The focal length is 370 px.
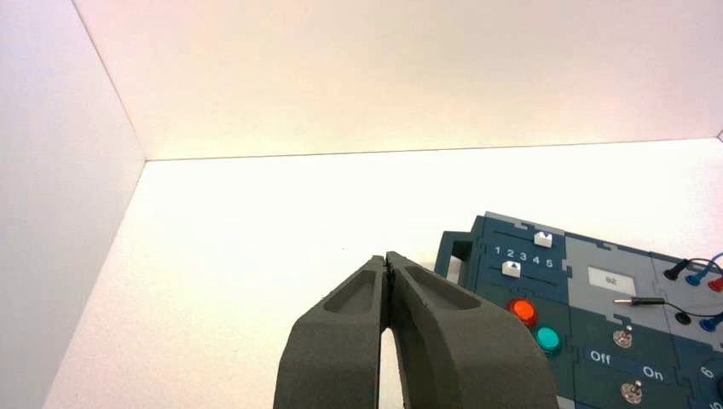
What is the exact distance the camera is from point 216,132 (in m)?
0.612

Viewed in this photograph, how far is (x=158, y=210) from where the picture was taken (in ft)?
1.866

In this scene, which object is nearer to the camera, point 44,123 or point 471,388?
point 471,388

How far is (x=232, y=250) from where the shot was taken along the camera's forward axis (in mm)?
528

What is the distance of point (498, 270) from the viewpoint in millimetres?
423

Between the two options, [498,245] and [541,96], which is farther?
[541,96]

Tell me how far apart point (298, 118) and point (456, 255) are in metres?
0.334

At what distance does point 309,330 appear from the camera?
8.0 cm

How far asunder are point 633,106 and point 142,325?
2.774ft

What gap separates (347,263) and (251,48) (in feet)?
1.087

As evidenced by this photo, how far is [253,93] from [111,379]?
416 millimetres

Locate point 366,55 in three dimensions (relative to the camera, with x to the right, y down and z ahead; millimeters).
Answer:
(9, -220, 539)

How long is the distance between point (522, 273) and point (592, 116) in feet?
1.356

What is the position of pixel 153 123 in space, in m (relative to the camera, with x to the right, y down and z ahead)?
(-0.330, -0.133, 0.587)

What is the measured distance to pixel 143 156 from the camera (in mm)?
622

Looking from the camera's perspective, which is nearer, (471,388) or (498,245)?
(471,388)

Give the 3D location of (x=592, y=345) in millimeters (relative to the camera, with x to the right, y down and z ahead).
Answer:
(231, 139, 365)

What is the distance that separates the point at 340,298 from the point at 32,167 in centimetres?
45.6

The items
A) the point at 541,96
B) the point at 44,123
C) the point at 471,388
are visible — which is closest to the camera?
the point at 471,388

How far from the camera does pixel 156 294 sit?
477mm

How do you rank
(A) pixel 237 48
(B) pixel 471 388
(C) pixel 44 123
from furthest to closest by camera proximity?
(A) pixel 237 48
(C) pixel 44 123
(B) pixel 471 388

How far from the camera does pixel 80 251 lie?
458mm

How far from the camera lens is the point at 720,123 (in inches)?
27.72
